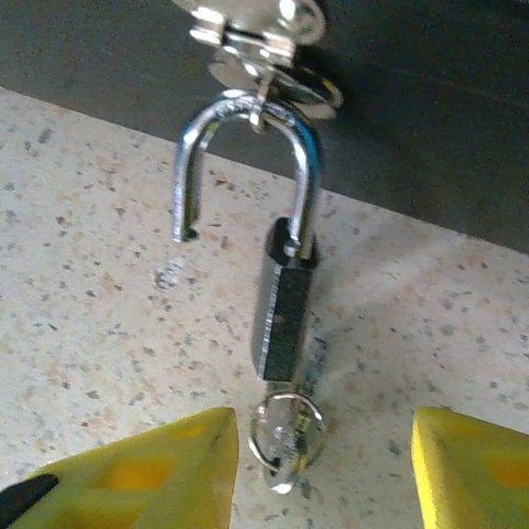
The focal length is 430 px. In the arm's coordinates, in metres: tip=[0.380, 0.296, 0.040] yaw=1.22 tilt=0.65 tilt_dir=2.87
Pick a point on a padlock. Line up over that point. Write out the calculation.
Padlock: at (283, 314)
Spot straight below the gripper: (330, 412)
Offset right in the image ≈ -0.008 m
Offset up in the image ≈ 0.025 m
Image right, in the arm's axes = (cos(yaw), sin(yaw)) = (cos(1.22), sin(1.22)) = (0.344, 0.939)
Image up, in the arm's axes = (-sin(yaw), cos(yaw)) = (-0.939, 0.344)
Move = offset right × image right + offset up × image up = -0.008 × (0.344, 0.939) + 0.025 × (-0.939, 0.344) = (-0.026, 0.001) m
Goal = tip + move = (0.380, 0.296) + (-0.026, 0.001) = (0.354, 0.297) m
Distance to move = √((-0.026)² + 0.001²) = 0.026 m
Lined up before moving (within 0.02 m)? 0.026 ≥ 0.02, so no
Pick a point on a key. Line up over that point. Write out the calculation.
Key: at (287, 441)
Spot straight below the gripper: (330, 412)
Offset right in the image ≈ -0.011 m
Offset up in the image ≈ -0.007 m
Image right, in the arm's axes = (cos(yaw), sin(yaw)) = (cos(1.22), sin(1.22)) = (0.344, 0.939)
Image up, in the arm's axes = (-sin(yaw), cos(yaw)) = (-0.939, 0.344)
Move = offset right × image right + offset up × image up = -0.011 × (0.344, 0.939) + (-0.007) × (-0.939, 0.344) = (0.003, -0.013) m
Goal = tip + move = (0.380, 0.296) + (0.003, -0.013) = (0.383, 0.283) m
Distance to move = √(0.003² + (-0.013)²) = 0.013 m
Lined up before moving (within 0.02 m)? 0.013 < 0.02, so yes
